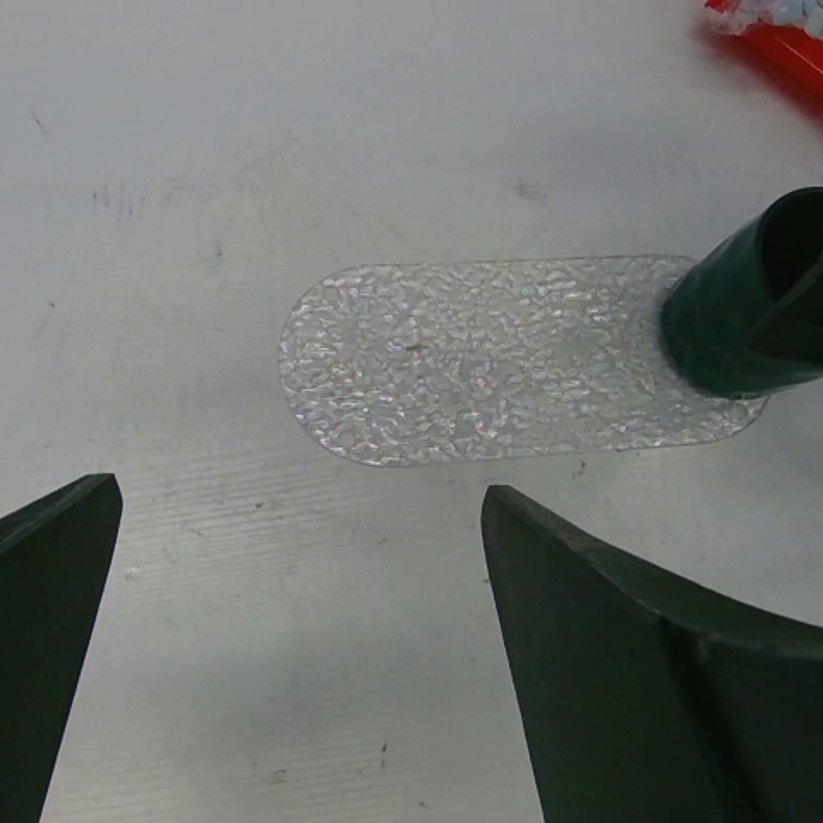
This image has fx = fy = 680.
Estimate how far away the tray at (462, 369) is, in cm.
40.8
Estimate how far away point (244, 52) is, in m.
0.42
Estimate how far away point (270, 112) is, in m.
0.41
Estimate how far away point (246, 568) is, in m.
0.34
